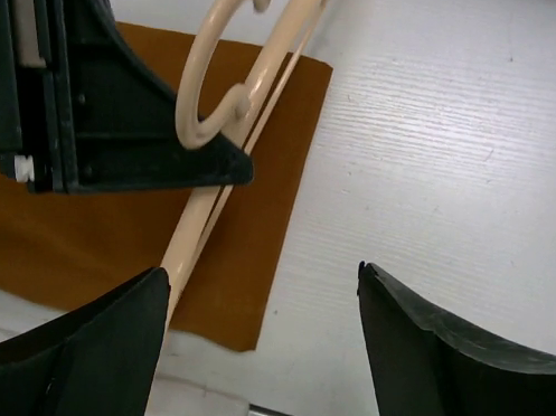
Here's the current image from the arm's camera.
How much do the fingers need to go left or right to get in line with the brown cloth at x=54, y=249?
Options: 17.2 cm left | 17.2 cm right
17.2 cm left
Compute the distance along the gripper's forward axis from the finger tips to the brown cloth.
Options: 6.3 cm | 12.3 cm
12.3 cm
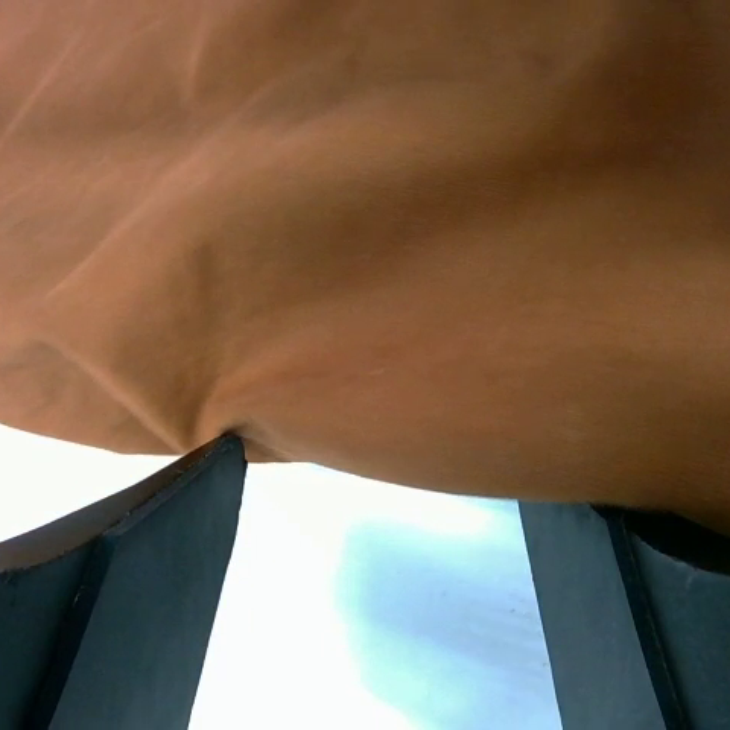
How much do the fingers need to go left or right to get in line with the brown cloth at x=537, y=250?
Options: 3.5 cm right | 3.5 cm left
3.5 cm right
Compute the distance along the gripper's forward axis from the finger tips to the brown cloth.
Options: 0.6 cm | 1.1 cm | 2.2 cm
2.2 cm
